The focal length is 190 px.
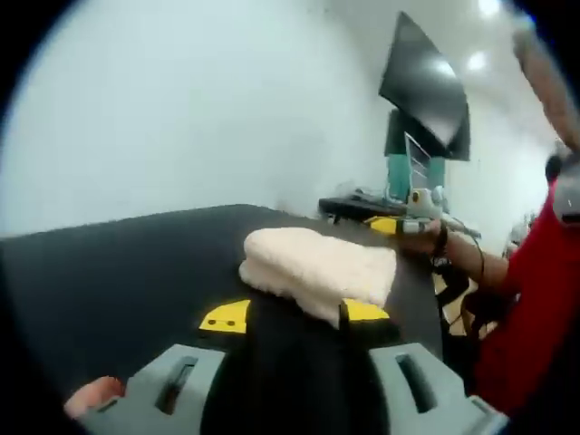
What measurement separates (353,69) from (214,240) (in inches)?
68.65

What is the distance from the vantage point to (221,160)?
64.1cm

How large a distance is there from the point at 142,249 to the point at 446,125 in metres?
1.058

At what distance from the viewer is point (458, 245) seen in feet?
1.042

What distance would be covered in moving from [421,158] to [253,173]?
0.713 meters

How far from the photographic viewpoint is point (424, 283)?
0.265 metres

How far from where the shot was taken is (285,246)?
210 mm

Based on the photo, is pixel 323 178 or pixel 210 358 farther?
pixel 323 178

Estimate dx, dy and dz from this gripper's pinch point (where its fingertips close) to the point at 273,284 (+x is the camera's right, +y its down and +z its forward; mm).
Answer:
(-21, 22, 78)

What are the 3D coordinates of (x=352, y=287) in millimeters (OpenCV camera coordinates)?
(50, 61, 156)

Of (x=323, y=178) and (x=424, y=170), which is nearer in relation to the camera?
(x=424, y=170)

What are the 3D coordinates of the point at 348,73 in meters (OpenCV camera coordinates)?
(0.437, -1.177, 1.190)

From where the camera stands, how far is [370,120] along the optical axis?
169.4 cm

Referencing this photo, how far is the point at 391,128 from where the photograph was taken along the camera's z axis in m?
1.018

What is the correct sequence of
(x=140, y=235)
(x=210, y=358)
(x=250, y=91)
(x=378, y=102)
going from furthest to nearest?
(x=378, y=102) → (x=250, y=91) → (x=140, y=235) → (x=210, y=358)

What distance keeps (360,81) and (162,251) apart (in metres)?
1.922

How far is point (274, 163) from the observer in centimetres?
86.0

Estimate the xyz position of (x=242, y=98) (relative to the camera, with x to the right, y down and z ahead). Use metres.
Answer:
(-0.203, -0.466, 0.620)

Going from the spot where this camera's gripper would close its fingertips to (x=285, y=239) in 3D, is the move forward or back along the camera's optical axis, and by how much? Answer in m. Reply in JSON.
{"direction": "forward", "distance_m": 0.102}

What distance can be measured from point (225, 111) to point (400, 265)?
71.0 cm

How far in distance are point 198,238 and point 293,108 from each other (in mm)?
796

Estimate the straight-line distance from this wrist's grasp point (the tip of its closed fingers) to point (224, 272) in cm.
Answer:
16.6

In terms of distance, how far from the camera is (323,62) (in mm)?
924

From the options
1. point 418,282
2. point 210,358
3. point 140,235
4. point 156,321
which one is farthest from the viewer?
point 140,235

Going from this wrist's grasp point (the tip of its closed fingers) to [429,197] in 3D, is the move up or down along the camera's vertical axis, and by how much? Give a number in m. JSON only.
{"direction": "up", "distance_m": 0.096}

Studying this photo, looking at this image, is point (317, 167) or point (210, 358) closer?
point (210, 358)

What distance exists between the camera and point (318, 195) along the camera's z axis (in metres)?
1.255
